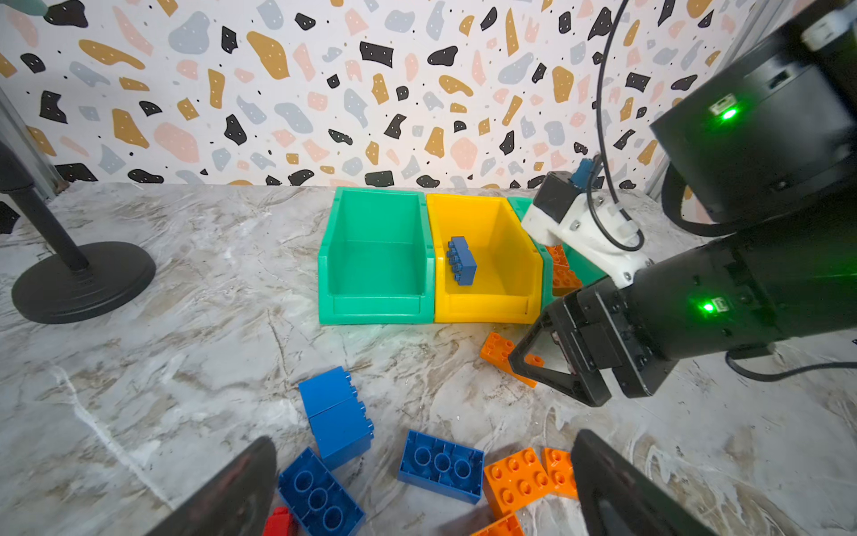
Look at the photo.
After swapping the blue brick at pixel (340, 427) with the orange lego at pixel (519, 484), is the orange lego at pixel (519, 484) on the left or right side of the blue brick at pixel (340, 427), as seen by the camera? Left.
Moving a pointer rightward across the image, is the blue brick at pixel (340, 427) reached after the orange lego at pixel (519, 484)? No.
